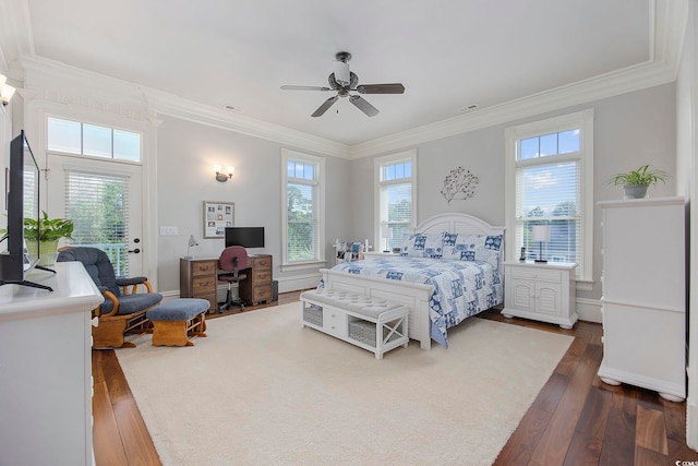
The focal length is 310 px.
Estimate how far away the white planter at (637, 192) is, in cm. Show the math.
Opposite edges: (622, 188), (648, 188)
Actual size ≈ 19.9 cm
Size in pixels = 648 - 622 = 26 px
Depth = focal length × actual size / size in pixels = 310 × 19.9 / 26 = 237.3 cm
